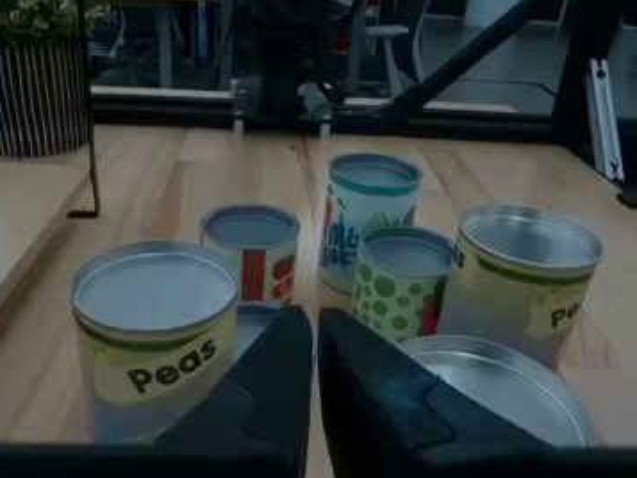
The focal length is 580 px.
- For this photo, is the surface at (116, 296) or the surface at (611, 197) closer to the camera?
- The surface at (116, 296), by the look of it.
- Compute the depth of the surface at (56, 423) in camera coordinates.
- Around 11.3in.
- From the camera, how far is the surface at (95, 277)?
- 9.3in.
